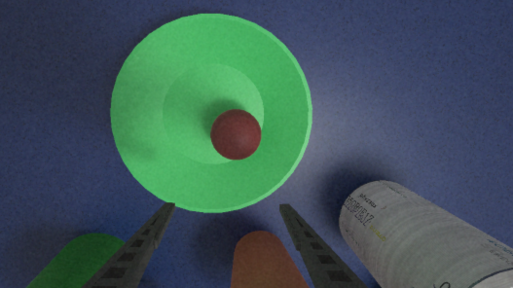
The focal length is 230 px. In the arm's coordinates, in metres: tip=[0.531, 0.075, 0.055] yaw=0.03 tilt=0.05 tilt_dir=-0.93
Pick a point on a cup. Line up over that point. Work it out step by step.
Cup: at (269, 284)
Going straight down, the gripper lands at: (225, 167)
Offset right in the image ~ 0.028 m
Offset up in the image ~ -0.056 m
Image right, in the arm's axes = (cos(yaw), sin(yaw)) = (cos(0.03), sin(0.03)) = (1.000, 0.030)
Image up, in the arm's axes = (-sin(yaw), cos(yaw)) = (-0.030, 1.000)
Move = offset right * image right + offset up * image up = 0.028 * (1.000, 0.030) + (-0.056) * (-0.030, 1.000) = (0.030, -0.055) m
New position = tip + move = (0.531, 0.075) + (0.030, -0.055) = (0.561, 0.020) m
Distance to move = sqrt(0.030**2 + (-0.055)**2) = 0.063 m
Lined up before the move (within 0.02 m)? 0.063 >= 0.02, so no
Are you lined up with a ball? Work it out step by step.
Ball: at (236, 134)
Going straight down, the gripper lands at: (225, 167)
Offset right in the image ~ 0.006 m
Offset up in the image ~ 0.038 m
Image right, in the arm's axes = (cos(yaw), sin(yaw)) = (cos(0.03), sin(0.03)) = (1.000, 0.030)
Image up, in the arm's axes = (-sin(yaw), cos(yaw)) = (-0.030, 1.000)
Move = offset right * image right + offset up * image up = 0.006 * (1.000, 0.030) + 0.038 * (-0.030, 1.000) = (0.005, 0.038) m
New position = tip + move = (0.531, 0.075) + (0.005, 0.038) = (0.536, 0.113) m
Distance to move = sqrt(0.005**2 + 0.038**2) = 0.038 m
Lined up (within 0.02 m)? 0.038 >= 0.02, so no
